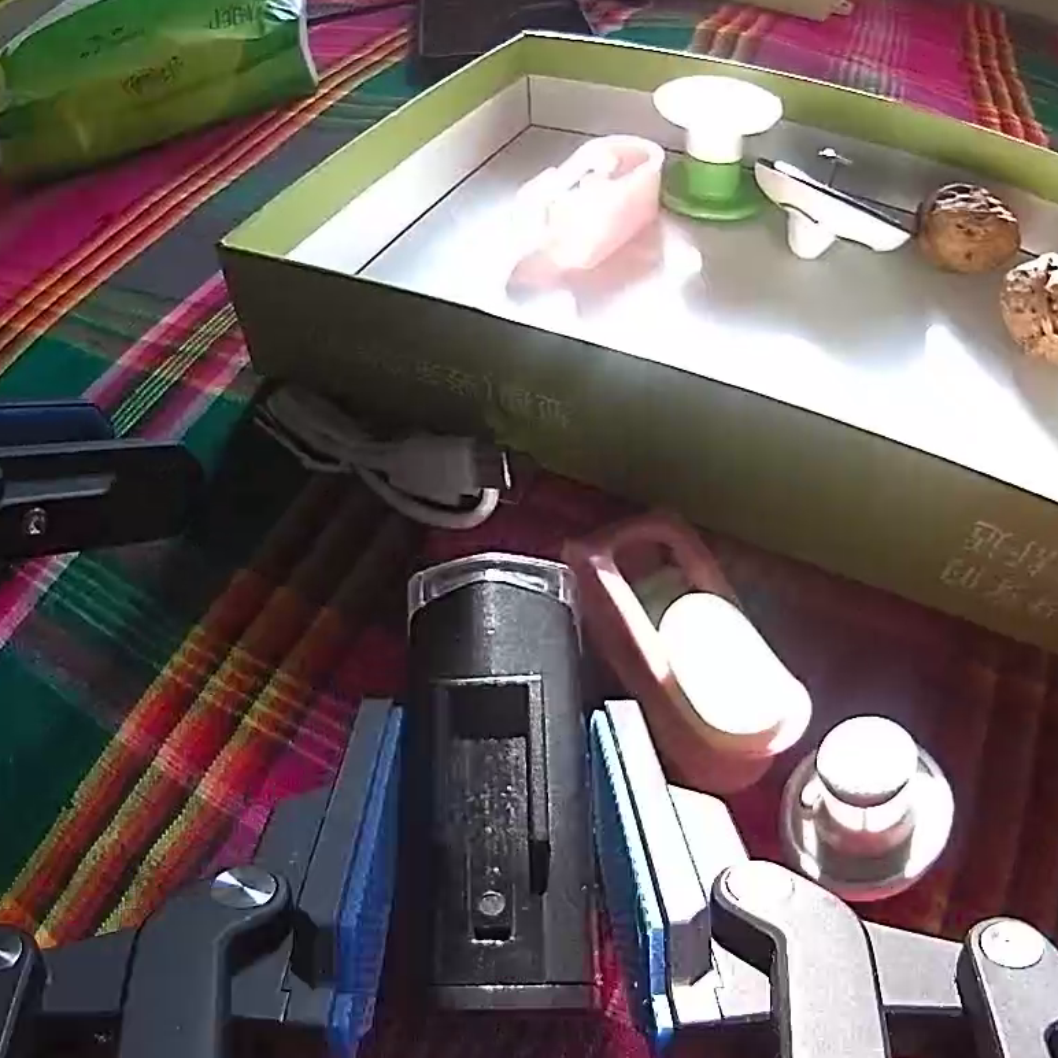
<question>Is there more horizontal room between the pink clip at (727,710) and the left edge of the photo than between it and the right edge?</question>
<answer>yes</answer>
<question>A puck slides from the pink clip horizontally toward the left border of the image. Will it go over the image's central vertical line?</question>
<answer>yes</answer>
